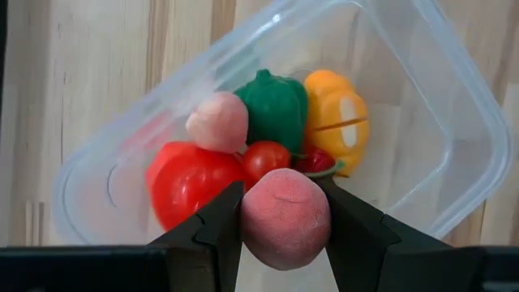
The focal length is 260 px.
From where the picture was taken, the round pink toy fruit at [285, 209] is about 0.081 meters away.
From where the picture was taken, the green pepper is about 0.145 meters away.
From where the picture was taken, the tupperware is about 0.206 meters away.
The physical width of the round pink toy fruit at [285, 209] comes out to 0.029 meters.
